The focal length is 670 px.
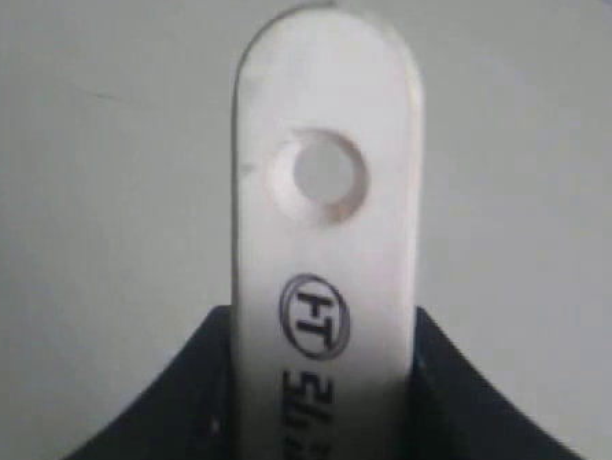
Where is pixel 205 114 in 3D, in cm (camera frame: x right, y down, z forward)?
(-6.9, -7.9, 45.8)

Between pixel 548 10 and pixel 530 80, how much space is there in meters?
0.086

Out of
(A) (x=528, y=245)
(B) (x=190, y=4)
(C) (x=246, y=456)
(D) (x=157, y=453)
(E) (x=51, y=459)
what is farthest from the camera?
(B) (x=190, y=4)

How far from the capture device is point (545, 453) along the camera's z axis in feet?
0.250

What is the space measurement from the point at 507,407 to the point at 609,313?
0.304 meters

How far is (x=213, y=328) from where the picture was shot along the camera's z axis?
0.107 meters

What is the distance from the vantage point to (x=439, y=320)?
0.361 meters

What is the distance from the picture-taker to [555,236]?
390 millimetres

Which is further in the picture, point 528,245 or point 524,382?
point 528,245

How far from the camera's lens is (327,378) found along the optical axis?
0.305 feet

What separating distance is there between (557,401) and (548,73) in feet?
0.796

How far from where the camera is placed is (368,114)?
0.284 feet

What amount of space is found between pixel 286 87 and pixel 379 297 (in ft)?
0.099

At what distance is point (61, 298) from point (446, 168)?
0.784ft

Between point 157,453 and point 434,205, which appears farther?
point 434,205

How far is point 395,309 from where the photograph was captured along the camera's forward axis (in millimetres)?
91

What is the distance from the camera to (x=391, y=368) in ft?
0.302

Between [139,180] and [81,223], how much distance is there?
0.043 metres

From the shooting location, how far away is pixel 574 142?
43.2 cm

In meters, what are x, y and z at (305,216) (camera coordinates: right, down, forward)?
(0.000, -0.002, 0.090)

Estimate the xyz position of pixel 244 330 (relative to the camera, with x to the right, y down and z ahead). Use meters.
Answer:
(-0.008, 0.014, 0.094)

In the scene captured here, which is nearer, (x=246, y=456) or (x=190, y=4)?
(x=246, y=456)

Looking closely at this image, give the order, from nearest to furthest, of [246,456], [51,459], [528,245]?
1. [246,456]
2. [51,459]
3. [528,245]
